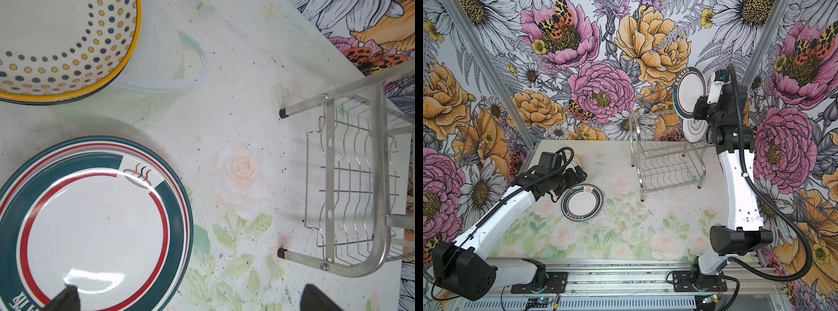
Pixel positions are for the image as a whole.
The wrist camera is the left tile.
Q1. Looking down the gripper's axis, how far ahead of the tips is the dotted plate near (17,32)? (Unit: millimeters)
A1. 178 mm

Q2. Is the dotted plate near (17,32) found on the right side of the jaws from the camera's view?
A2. no

